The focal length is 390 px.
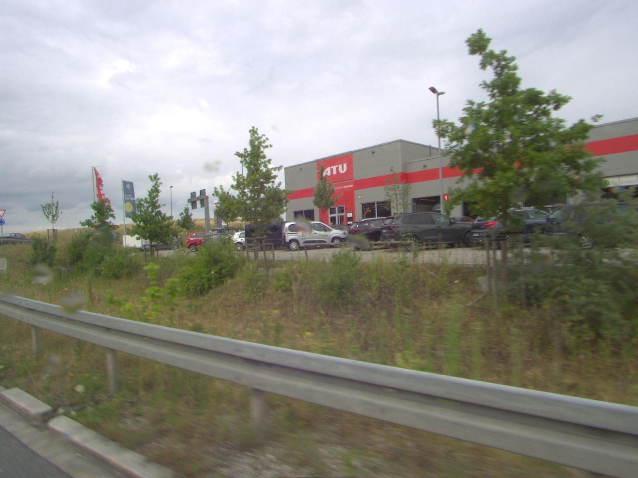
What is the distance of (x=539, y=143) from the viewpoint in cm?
793

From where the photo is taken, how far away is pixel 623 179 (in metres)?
27.5

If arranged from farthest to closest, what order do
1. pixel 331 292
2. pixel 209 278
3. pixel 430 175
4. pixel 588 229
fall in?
pixel 430 175
pixel 209 278
pixel 331 292
pixel 588 229

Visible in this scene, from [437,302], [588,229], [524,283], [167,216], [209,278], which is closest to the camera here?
[588,229]

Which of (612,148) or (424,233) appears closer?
(424,233)

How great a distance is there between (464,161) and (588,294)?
11.8 feet

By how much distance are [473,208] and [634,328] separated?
3664 mm

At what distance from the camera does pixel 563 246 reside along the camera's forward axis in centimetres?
802

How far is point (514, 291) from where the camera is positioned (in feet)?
29.6

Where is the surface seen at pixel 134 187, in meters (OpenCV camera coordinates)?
(-21.36, -5.69, 44.67)

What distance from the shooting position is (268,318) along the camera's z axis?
12.8 meters

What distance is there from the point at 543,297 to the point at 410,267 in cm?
295

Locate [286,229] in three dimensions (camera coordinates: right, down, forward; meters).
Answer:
(-2.09, -0.59, 24.93)

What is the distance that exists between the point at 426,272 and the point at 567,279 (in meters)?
3.67

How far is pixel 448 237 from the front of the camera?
1830 centimetres

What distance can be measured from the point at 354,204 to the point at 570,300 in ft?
117

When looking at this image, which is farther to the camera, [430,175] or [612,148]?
[430,175]

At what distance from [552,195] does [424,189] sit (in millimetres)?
30591

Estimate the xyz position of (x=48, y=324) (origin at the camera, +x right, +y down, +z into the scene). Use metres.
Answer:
(-3.19, 0.97, 4.49)

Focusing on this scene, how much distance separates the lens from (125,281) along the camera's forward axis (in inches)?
924

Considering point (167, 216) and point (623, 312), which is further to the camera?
point (167, 216)

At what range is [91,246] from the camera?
27.9 m

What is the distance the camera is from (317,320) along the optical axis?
38.6 ft
